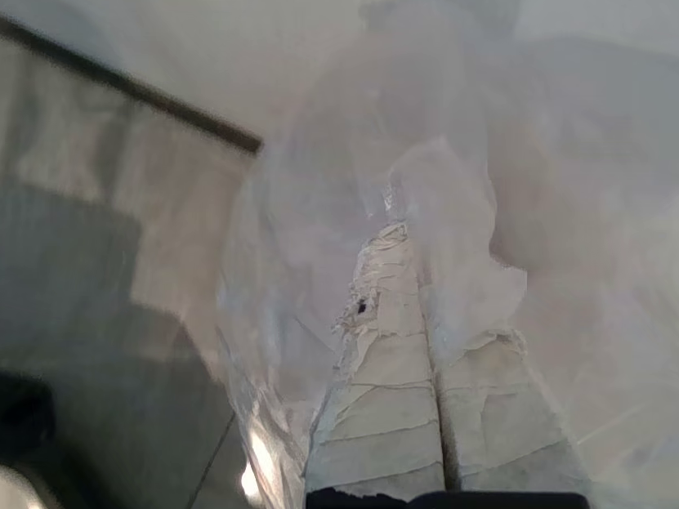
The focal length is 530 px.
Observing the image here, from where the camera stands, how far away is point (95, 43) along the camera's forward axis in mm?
541

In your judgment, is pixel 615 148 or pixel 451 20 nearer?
pixel 451 20

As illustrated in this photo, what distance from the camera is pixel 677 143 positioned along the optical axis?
25.8 centimetres

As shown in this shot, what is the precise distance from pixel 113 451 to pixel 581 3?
620 millimetres

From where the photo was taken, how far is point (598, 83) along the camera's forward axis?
24.4 cm

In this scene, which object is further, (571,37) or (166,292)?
(166,292)

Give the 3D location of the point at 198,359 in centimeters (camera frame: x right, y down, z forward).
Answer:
(-16.4, 12.3, 61.9)

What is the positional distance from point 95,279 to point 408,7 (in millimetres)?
504

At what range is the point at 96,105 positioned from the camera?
25.37 inches

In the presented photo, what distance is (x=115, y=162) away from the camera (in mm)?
639

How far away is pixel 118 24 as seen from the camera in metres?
0.461

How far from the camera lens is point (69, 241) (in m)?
0.626

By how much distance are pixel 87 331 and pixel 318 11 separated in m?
0.476

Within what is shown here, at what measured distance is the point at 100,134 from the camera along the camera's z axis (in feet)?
2.103

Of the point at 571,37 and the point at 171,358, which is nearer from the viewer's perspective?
the point at 571,37

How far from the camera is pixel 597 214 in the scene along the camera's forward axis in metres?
0.368

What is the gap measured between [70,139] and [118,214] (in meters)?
0.105

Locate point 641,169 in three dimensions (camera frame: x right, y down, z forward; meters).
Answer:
(0.175, -0.050, 0.296)

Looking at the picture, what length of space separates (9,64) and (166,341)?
0.374 metres

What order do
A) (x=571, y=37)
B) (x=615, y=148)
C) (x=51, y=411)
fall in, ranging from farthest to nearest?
(x=51, y=411) > (x=615, y=148) > (x=571, y=37)

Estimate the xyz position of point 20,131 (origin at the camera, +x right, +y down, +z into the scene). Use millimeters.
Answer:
(-370, -143, 636)

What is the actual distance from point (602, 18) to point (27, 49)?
66.1 cm

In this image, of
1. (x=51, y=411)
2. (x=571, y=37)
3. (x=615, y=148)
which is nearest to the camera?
(x=571, y=37)
